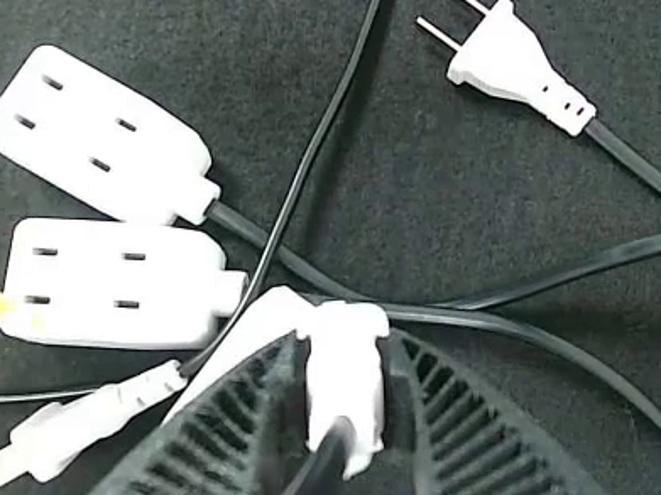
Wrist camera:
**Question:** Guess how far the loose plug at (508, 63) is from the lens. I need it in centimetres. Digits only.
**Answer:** 19.5

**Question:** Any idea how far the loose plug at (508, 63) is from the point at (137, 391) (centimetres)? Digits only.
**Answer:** 12.2

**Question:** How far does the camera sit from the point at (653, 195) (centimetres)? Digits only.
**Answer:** 19.3

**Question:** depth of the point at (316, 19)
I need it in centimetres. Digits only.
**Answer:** 21.5

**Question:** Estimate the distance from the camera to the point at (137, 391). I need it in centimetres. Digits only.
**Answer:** 18.6

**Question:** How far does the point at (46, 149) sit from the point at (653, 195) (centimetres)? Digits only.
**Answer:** 15.3

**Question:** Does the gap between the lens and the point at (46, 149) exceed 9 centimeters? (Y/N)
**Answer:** Y

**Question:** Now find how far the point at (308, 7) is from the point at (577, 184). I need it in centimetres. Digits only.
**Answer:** 8.9

